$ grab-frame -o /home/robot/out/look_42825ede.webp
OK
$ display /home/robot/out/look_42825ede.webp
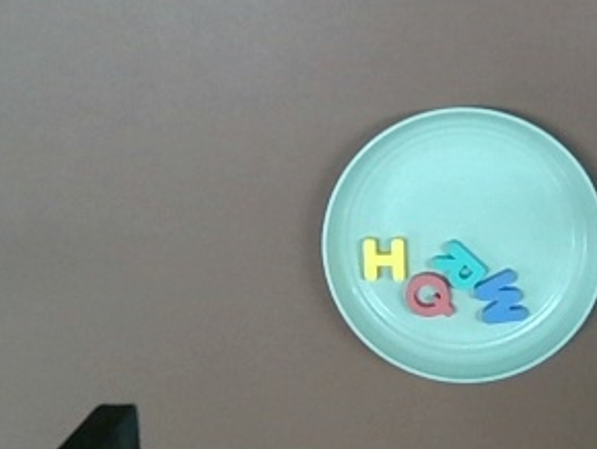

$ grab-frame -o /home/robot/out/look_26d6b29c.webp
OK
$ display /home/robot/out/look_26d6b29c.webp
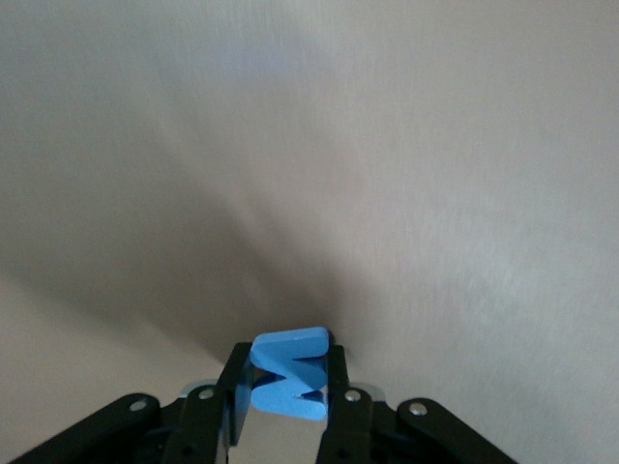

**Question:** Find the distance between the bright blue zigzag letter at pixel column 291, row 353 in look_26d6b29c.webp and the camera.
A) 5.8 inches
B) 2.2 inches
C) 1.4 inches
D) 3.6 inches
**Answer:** A

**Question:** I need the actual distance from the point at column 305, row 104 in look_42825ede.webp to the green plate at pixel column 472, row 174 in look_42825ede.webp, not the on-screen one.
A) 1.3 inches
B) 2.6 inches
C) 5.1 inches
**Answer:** C

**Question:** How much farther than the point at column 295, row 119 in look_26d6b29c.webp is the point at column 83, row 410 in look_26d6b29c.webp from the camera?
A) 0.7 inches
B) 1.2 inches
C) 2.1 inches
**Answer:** B

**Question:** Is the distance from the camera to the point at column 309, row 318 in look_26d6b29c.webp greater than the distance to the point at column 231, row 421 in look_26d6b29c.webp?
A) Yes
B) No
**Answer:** A

